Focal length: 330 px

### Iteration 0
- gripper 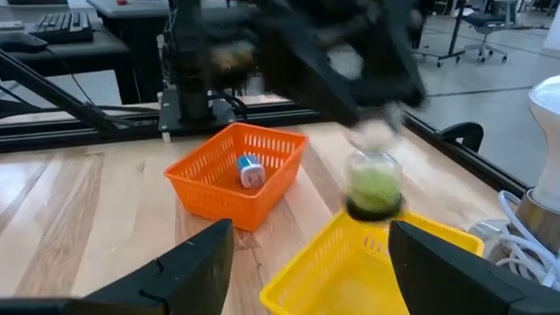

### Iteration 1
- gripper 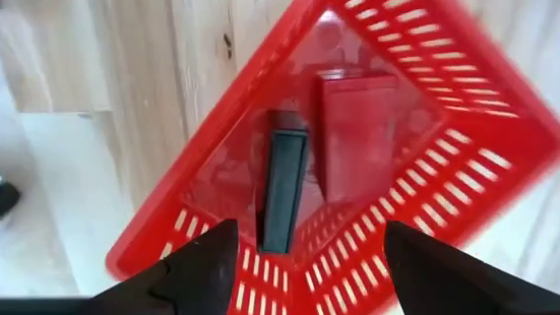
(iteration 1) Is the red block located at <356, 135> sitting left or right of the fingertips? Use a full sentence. The lateral correction needed for the red block located at <356, 135> is to the right.
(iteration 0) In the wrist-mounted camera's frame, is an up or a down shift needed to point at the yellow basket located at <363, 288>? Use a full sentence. Judging by the wrist camera, the tool tip reaches alignment with the yellow basket located at <363, 288> by moving down.
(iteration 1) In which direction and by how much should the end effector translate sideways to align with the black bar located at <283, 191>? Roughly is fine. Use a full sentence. Lining my fingers up with the black bar located at <283, 191> takes a sideways move of 1 centimeter to the left.
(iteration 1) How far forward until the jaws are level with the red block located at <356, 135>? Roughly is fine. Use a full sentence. Along where the gripper points, the separation between its tips and the red block located at <356, 135> is 6 centimeters.
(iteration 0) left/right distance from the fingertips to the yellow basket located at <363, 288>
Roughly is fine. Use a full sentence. The lateral move that lines the hand up with the yellow basket located at <363, 288> is 6 centimeters to the right.
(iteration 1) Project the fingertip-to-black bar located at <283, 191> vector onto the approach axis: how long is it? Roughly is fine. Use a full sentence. For the fingertips to be even with the black bar located at <283, 191>, the arm must advance 4 centimeters.
